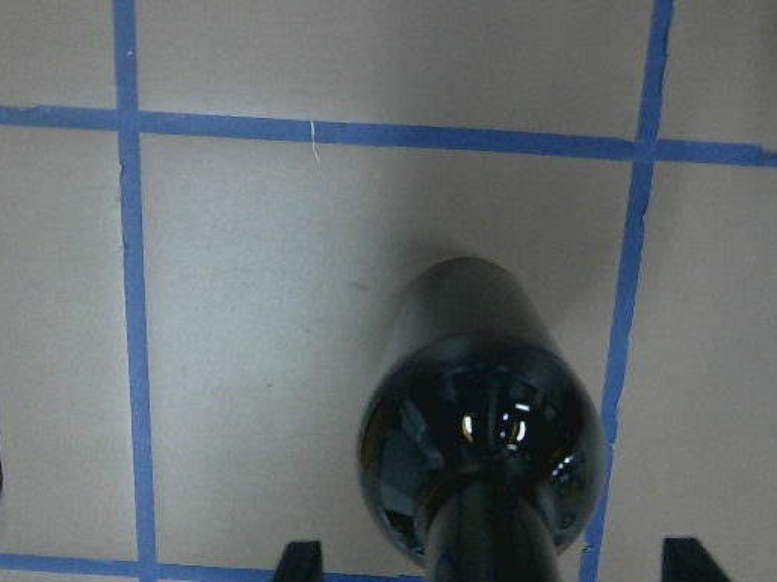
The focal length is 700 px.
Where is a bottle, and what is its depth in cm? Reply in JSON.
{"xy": [482, 454], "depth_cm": 17.5}
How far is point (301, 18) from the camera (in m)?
0.315
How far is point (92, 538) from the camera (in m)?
0.382
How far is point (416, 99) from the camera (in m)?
0.323
